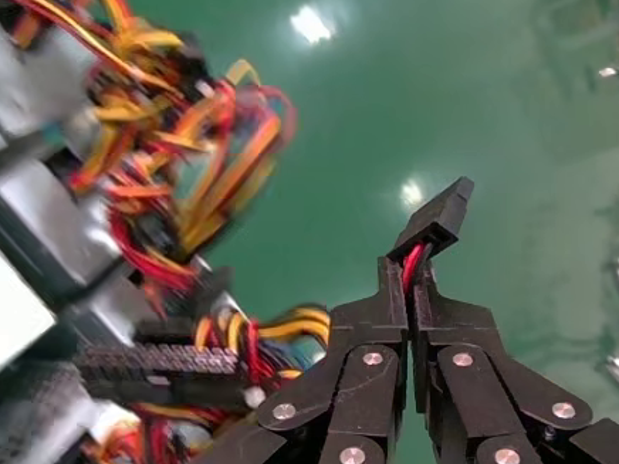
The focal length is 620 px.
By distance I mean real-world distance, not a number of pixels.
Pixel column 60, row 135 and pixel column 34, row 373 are 13cm apart.
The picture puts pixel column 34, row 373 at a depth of 33cm.
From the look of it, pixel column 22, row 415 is 31cm from the camera.
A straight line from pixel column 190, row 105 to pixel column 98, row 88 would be 5cm long.
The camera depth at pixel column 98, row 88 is 35cm.
